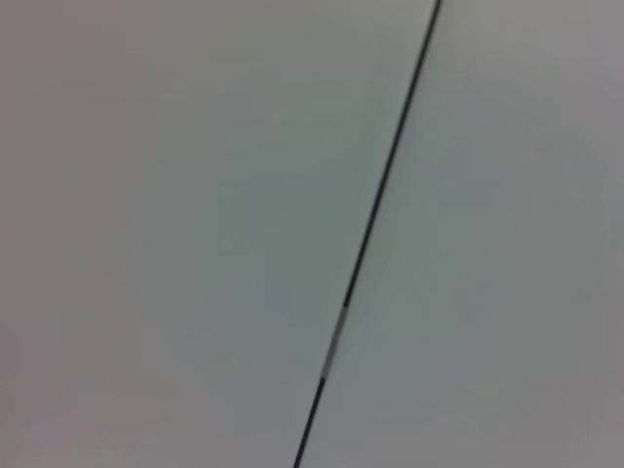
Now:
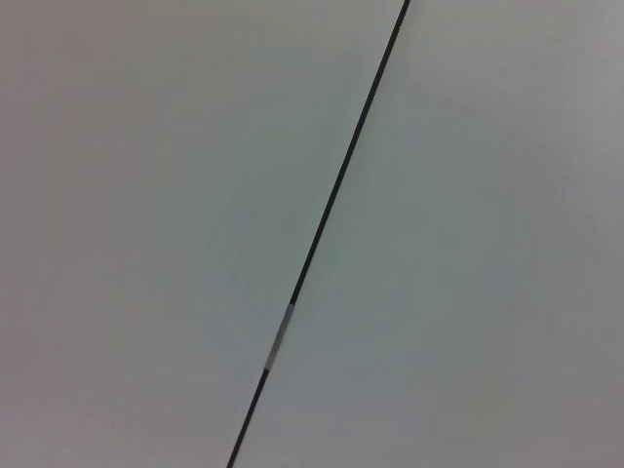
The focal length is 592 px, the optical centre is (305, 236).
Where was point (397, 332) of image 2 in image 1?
[471, 336]
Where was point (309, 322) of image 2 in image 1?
[375, 328]
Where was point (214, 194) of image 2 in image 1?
[267, 197]
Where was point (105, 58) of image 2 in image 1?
[148, 60]
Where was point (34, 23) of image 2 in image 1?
[73, 29]
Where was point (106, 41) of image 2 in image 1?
[148, 42]
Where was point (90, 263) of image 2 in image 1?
[143, 276]
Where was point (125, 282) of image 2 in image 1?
[180, 294]
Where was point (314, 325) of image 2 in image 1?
[380, 331]
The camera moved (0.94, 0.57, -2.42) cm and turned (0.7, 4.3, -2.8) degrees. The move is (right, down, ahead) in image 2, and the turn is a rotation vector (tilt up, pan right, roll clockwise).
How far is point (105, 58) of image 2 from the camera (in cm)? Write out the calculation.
Match in image 1: (148, 60)
Lens distortion: small
Corrected for the turn = (148, 60) rotated by (-0.7, -4.3, 2.8) degrees = (109, 55)
Shift in x = 109 − 105 = 4 px, too small to triangulate
Estimated depth ≈ 35.8 cm
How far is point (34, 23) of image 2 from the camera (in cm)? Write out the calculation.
Match in image 1: (73, 29)
Lens distortion: small
Corrected for the turn = (73, 29) rotated by (-0.7, -4.3, 2.8) degrees = (32, 18)
Shift in y = 18 − 23 = -5 px, too small to triangulate
Estimated depth ≈ 35.2 cm
